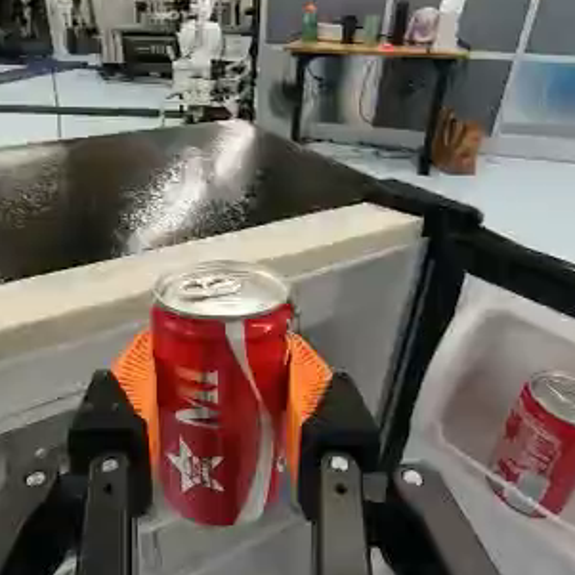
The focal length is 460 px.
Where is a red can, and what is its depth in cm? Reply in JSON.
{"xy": [220, 316], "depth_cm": 17.0}
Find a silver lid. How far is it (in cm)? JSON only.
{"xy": [568, 396], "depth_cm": 31.7}
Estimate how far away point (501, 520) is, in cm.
37.6
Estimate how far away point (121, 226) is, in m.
0.376
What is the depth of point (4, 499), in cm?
11.7
